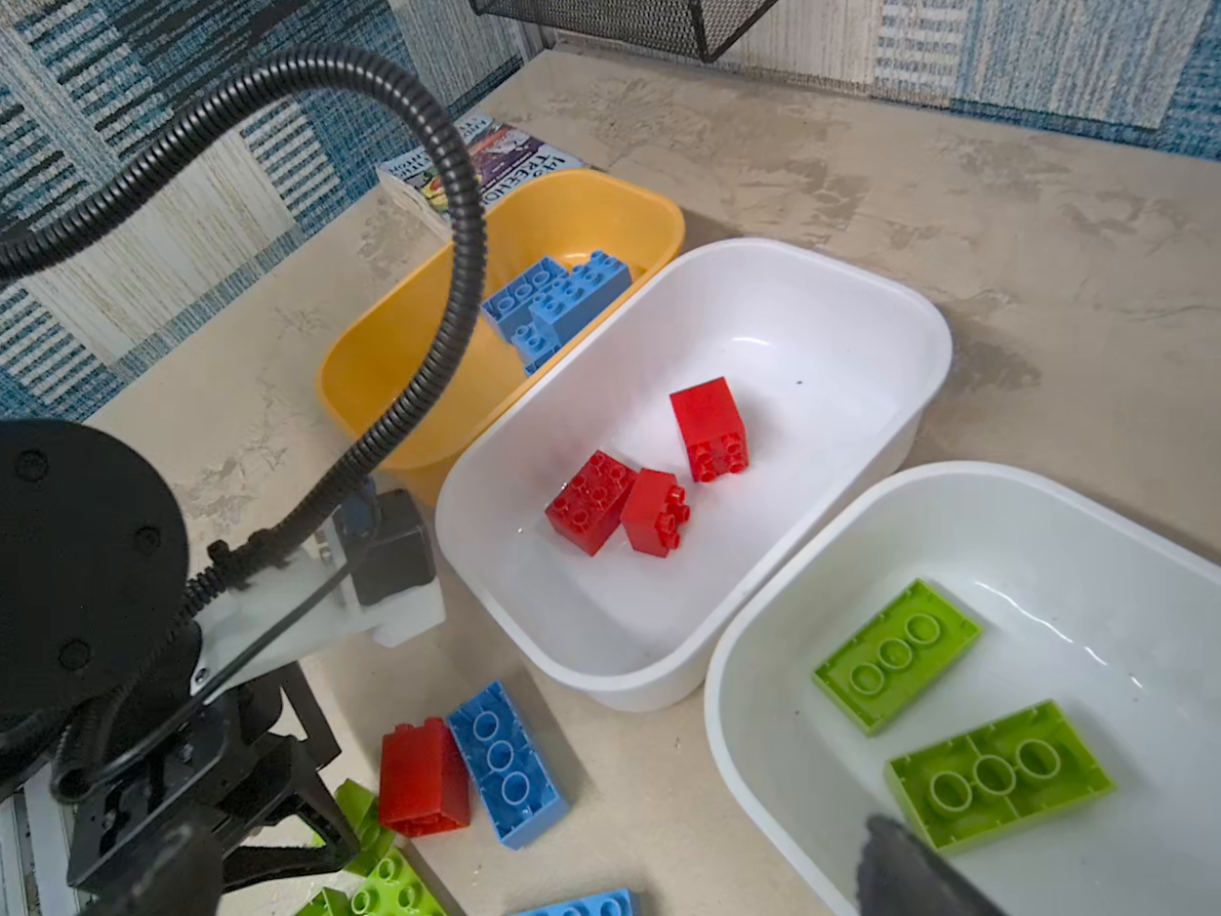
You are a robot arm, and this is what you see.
**Between the red lego at (423, 766) and the image centre, which has the larger pixel x-coordinate, the object or the centre?**
The centre

**If the red lego at (423, 766) rolls and bumps the lime green studded plastic brick at (1008, 774), does the lime green studded plastic brick at (1008, 774) get pushed left or right as the camera sees it?**
Right

